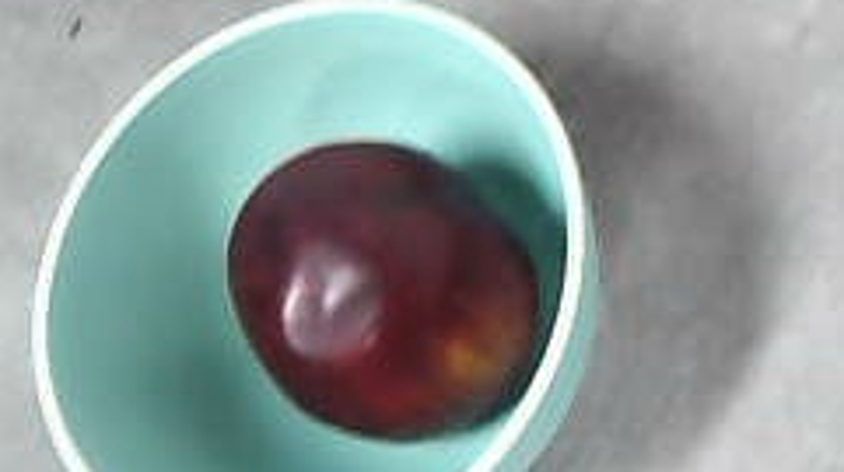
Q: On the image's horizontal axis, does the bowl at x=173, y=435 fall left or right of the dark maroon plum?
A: Left.
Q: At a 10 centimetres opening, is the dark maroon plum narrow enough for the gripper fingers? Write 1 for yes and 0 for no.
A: 1
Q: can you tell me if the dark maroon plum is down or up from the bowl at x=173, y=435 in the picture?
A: Up.
